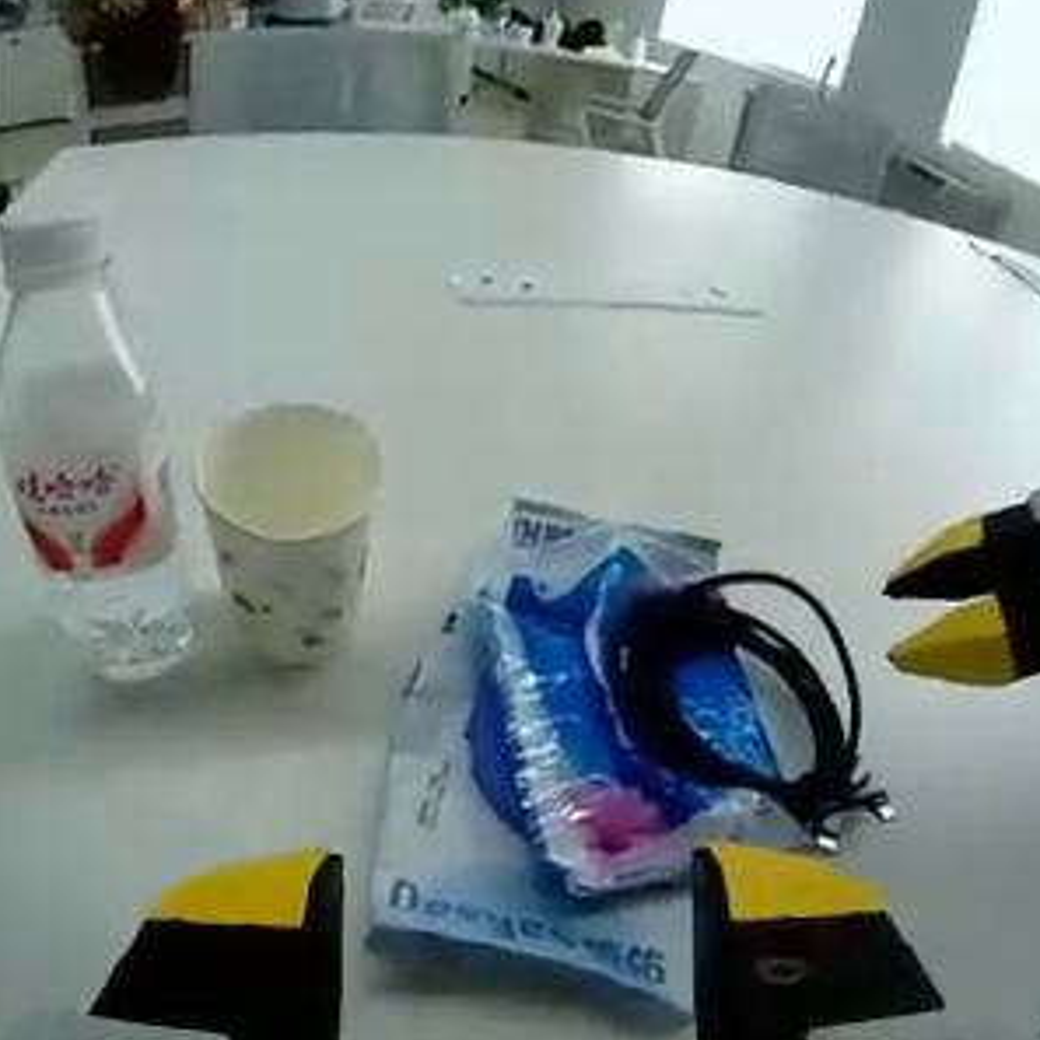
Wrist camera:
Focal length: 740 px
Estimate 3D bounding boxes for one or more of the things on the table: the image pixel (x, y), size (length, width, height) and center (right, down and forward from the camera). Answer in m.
- white paper cup: [285, 491], [0.069, 0.061, 0.077], [-0.086, 0.012, 0.266] m

